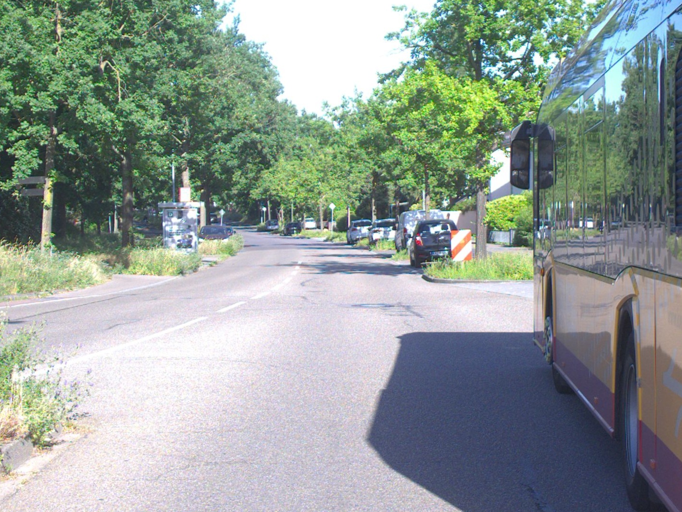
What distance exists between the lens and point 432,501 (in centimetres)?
906

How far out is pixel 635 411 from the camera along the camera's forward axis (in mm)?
9038

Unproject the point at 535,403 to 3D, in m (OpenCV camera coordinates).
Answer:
(1.65, 1.24, 13.90)

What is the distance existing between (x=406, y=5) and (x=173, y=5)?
6228 mm

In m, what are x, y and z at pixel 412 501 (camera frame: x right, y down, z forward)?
(0.40, 1.35, 9.12)

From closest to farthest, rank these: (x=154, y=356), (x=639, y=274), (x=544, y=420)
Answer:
(x=639, y=274), (x=544, y=420), (x=154, y=356)

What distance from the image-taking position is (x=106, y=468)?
1021 centimetres

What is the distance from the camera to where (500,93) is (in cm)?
3980

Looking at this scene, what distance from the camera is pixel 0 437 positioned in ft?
32.6

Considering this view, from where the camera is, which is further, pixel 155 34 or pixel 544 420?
pixel 155 34

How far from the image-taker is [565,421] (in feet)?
41.6

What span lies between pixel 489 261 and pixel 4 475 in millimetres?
32275

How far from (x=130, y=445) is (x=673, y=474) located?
4.97 meters

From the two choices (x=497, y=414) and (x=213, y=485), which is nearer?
(x=213, y=485)

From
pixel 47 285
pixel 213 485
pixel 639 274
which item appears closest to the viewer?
pixel 639 274

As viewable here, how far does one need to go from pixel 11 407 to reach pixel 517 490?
9.62ft

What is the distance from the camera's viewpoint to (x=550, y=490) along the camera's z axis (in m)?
9.51

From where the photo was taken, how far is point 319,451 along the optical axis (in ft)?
36.1

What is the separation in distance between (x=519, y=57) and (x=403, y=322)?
17.8 metres

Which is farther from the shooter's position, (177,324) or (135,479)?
(177,324)

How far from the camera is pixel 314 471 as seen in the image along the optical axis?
1020cm

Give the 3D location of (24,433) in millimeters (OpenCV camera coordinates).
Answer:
(-1975, 1100, 10216)

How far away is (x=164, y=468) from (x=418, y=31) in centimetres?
3272
